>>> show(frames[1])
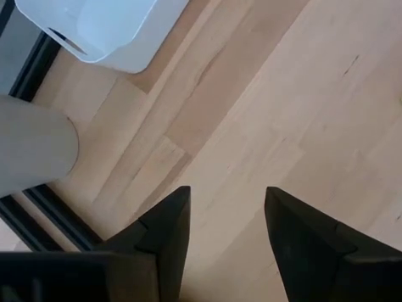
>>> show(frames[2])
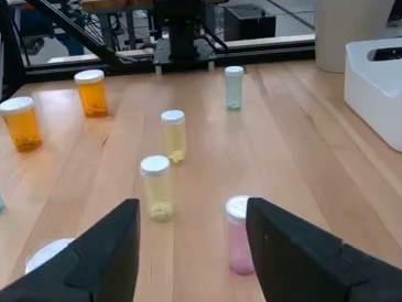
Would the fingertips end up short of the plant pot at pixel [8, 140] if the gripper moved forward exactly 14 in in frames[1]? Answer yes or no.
No

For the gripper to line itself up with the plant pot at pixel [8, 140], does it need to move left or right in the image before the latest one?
Left

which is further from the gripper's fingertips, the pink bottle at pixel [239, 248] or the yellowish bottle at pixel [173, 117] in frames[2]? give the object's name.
The yellowish bottle

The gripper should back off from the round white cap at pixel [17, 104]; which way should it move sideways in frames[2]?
Right

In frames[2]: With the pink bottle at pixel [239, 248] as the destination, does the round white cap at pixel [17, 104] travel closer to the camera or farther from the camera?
Closer

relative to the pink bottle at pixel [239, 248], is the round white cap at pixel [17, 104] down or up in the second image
Up

